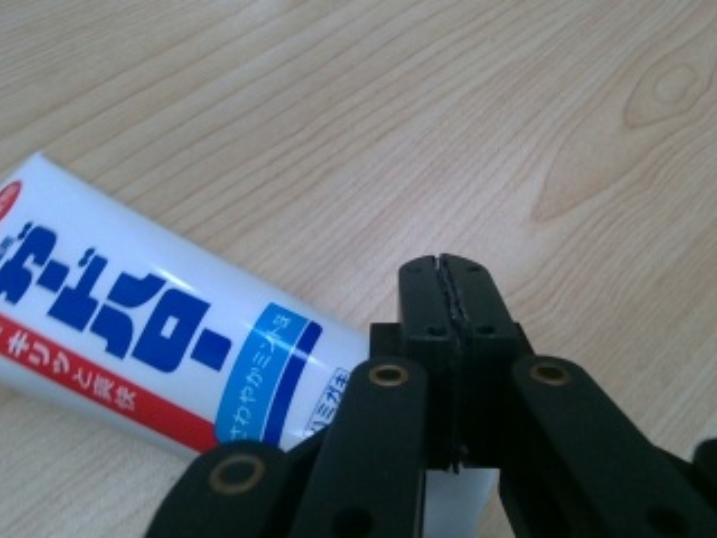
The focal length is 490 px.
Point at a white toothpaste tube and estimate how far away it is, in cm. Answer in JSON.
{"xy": [75, 305], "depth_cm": 11.2}
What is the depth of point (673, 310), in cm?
15.2
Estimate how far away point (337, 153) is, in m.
0.161
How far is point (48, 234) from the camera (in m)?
0.120
